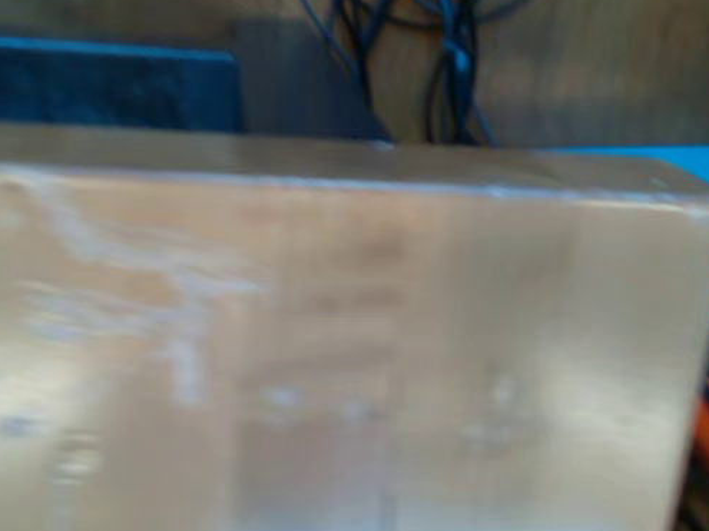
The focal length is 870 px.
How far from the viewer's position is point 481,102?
3.683 ft

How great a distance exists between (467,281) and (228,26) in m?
0.83

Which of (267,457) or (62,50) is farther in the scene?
(62,50)

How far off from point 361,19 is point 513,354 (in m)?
0.84

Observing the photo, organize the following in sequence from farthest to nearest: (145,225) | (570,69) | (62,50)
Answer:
(570,69), (62,50), (145,225)

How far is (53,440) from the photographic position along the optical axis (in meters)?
0.25

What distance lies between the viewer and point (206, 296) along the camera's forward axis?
238 millimetres

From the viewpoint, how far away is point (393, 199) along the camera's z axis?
0.770 feet

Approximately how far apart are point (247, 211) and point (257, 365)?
0.05 m

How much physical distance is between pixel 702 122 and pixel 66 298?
111.3 cm

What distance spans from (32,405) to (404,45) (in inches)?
35.39

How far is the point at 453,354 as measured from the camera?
0.25m

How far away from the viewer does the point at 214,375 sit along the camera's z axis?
247 millimetres

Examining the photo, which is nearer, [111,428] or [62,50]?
[111,428]

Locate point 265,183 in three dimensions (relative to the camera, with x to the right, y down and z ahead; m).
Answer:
(-0.024, -0.022, 0.230)

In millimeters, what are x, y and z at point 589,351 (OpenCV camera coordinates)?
(68, 25, 258)

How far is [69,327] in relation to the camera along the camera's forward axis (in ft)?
0.78

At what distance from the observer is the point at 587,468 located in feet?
0.90

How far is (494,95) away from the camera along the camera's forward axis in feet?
3.68

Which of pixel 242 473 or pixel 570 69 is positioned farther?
pixel 570 69

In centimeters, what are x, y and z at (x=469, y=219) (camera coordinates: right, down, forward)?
(3.1, -1.3, 23.9)

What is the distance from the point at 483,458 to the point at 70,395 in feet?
0.40

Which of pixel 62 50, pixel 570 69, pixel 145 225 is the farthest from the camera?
pixel 570 69
